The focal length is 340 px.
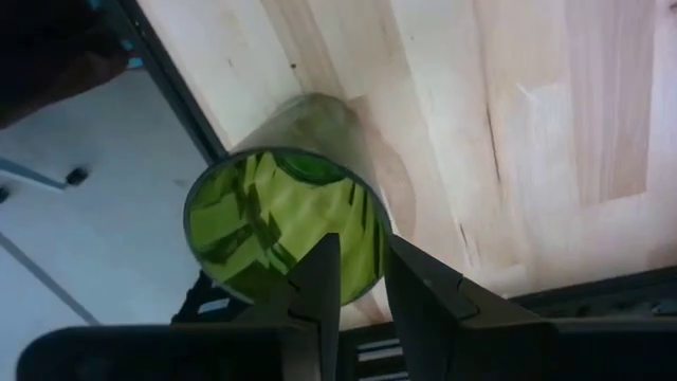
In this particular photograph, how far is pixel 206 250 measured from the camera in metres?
0.141

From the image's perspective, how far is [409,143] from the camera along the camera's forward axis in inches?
9.27

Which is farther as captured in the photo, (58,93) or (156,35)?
(58,93)

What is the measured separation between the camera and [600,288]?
0.286m

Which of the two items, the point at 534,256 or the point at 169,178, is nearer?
the point at 534,256

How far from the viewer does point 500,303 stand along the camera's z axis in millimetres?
66

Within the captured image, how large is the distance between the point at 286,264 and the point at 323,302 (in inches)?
4.25

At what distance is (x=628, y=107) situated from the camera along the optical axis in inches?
8.32

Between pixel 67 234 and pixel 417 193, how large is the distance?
158.3 cm

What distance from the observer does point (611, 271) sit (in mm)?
281

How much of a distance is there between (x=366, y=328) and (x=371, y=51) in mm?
244

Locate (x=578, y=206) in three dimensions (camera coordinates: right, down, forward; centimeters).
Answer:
(17.8, 1.3, 25.1)

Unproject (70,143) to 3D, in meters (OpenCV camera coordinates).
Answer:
(-0.876, -0.151, 1.120)

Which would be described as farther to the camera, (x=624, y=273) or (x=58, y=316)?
(x=58, y=316)

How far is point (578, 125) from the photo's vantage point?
0.722 ft

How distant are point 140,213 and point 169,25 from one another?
1235mm

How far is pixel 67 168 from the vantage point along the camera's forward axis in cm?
117.5

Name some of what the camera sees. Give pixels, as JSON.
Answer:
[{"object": "green cup", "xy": [281, 221]}]
